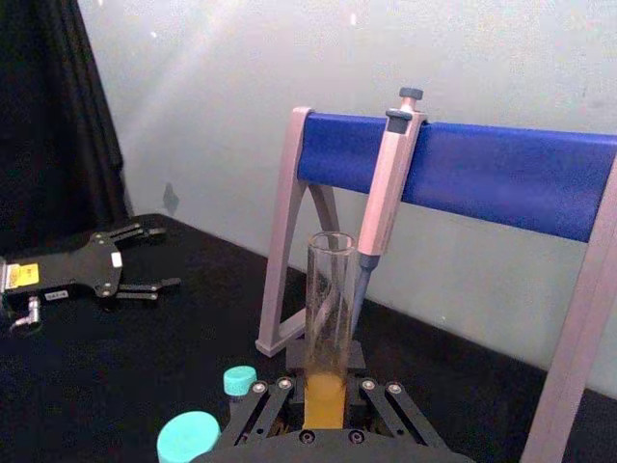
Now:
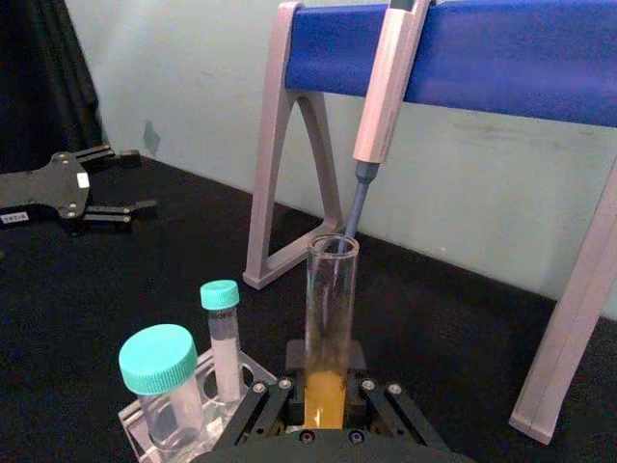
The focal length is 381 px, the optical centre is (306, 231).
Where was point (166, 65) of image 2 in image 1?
[188, 136]
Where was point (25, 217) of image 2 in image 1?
[65, 295]
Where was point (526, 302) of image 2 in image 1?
[522, 374]
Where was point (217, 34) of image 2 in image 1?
[236, 114]
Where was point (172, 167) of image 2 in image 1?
[189, 226]
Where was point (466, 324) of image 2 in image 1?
[464, 396]
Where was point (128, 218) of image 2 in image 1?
[155, 295]
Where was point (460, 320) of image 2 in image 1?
[459, 392]
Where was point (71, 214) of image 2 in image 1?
[106, 293]
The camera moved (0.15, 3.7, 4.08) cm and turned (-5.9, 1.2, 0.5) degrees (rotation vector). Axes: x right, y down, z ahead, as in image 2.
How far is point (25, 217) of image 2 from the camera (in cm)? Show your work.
In image 1: (65, 295)
Lens distortion: small
Corrected for the turn = (65, 295) rotated by (5.9, -1.2, -0.5) degrees = (57, 258)
Disparity in y = 258 - 217 = 41 px
Pixels from centre = 258 - 231 = 27 px
Depth = (focal length * move down - pixels from centre * move ahead) / disparity = (381 * 3.7 - 27 * 4.08) / 41 = (1409.7 - 110.16) / 41 = 1299.54 / 41 = 31.7 cm
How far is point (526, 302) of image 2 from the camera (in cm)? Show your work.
In image 1: (522, 374)
Lens distortion: small
Corrected for the turn = (522, 374) rotated by (5.9, -1.2, -0.5) degrees = (506, 328)
Disparity in y = 328 - 302 = 26 px
Pixels from centre = 328 - 231 = 97 px
Depth = (focal length * move down - pixels from centre * move ahead) / disparity = (381 * 3.7 - 97 * 4.08) / 26 = (1409.7 - 395.76) / 26 = 1013.94 / 26 = 39.0 cm
